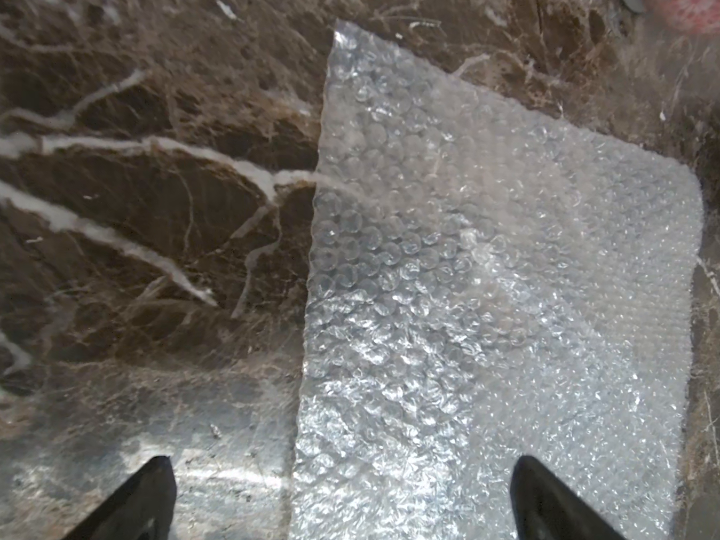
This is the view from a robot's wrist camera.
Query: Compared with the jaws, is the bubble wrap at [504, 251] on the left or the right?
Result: Right.
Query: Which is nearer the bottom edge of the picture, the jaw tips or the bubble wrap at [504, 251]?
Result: The jaw tips.
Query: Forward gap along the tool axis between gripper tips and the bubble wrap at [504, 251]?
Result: 115 millimeters.
